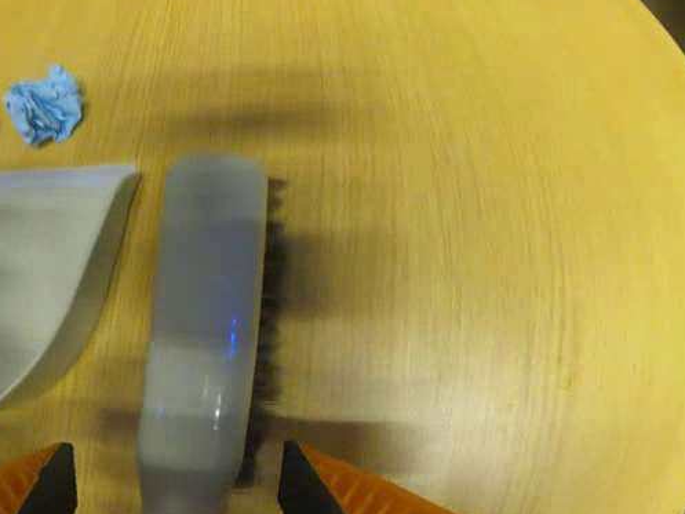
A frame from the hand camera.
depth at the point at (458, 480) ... 0.173 meters.
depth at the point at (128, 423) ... 0.169 meters.
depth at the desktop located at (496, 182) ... 0.209 meters.
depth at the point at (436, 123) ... 0.216 meters.
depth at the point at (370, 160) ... 0.207 meters.
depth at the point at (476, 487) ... 0.173 meters.
